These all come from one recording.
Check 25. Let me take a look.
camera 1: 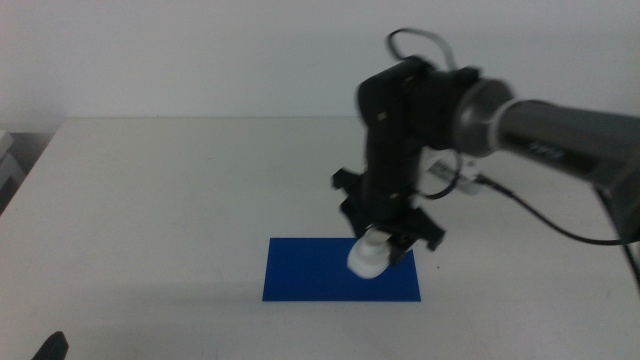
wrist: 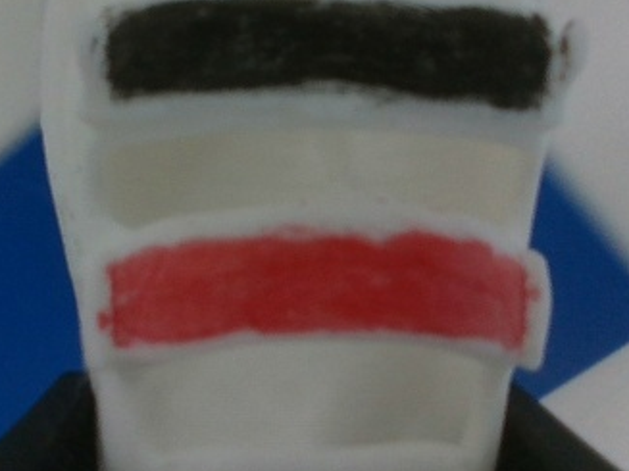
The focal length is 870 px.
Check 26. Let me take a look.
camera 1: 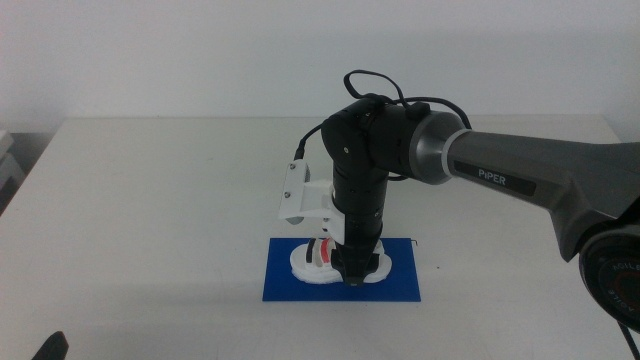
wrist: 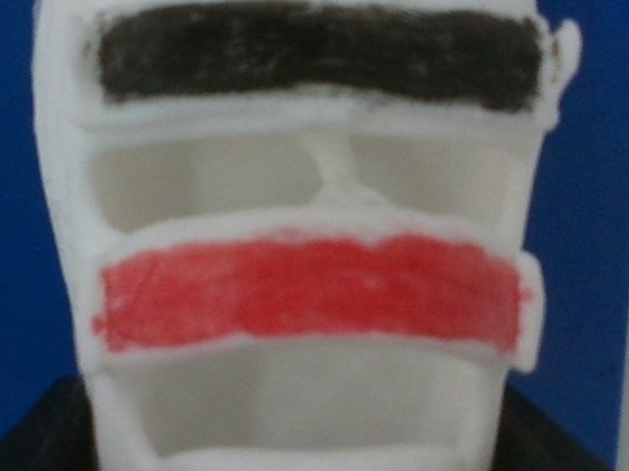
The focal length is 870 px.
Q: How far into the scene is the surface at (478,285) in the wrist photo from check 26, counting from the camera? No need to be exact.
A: Its depth is about 9 centimeters.
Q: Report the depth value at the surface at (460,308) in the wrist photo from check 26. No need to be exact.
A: Around 9 centimeters.
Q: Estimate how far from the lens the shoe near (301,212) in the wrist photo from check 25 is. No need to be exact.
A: The camera is 8 centimeters from the shoe near (301,212) in the wrist photo from check 25.
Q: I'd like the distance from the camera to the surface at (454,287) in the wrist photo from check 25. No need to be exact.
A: It's roughly 8 centimeters from the lens.
